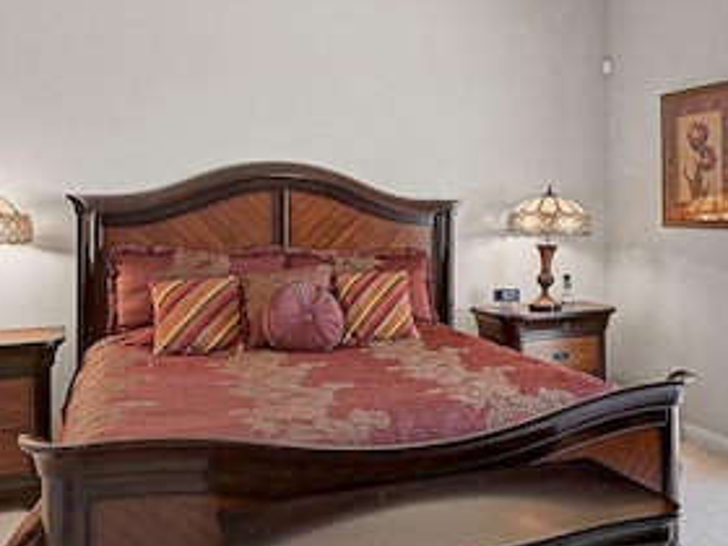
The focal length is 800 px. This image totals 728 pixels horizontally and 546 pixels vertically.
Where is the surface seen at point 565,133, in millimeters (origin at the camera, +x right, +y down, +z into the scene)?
(1362, -937, 5233)

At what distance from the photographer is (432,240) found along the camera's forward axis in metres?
4.85

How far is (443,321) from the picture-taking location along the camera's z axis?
4.88m

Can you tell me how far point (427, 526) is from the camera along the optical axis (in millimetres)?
2079

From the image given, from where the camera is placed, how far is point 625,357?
5.27 m

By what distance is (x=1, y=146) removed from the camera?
425cm

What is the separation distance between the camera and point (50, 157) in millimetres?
4314

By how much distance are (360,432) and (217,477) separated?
0.43 metres

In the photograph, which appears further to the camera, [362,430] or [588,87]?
[588,87]

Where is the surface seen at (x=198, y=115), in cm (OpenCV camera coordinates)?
(-89, -88, 451)

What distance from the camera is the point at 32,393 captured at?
12.8 ft

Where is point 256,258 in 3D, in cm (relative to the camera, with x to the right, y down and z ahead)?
(-54, -8, 423)

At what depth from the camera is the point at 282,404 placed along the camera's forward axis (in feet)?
8.92

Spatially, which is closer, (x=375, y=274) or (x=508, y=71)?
(x=375, y=274)

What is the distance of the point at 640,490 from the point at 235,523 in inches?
43.8

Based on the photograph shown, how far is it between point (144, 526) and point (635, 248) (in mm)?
3737

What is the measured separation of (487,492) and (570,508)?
0.25 meters

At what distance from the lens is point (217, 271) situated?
4.07 m

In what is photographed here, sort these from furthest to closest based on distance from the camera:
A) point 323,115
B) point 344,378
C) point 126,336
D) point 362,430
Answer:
point 323,115
point 126,336
point 344,378
point 362,430

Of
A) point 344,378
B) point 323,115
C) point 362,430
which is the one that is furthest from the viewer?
point 323,115

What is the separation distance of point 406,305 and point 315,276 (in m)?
0.47

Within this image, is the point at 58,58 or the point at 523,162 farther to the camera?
the point at 523,162

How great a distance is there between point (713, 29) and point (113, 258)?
3.48 metres
